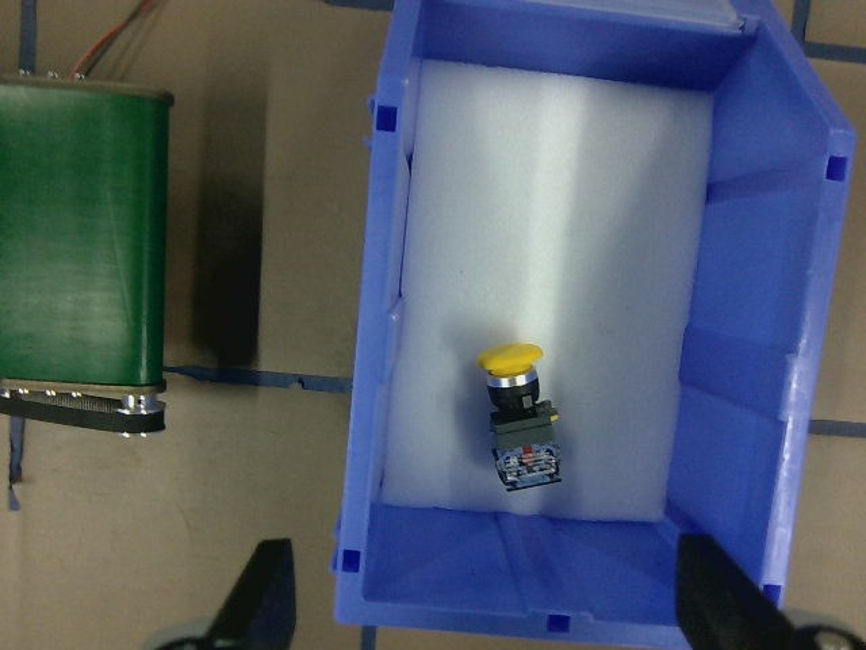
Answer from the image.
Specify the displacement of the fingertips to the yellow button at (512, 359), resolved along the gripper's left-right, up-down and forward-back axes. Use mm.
29 mm to the right, then 19 mm up, then 185 mm forward
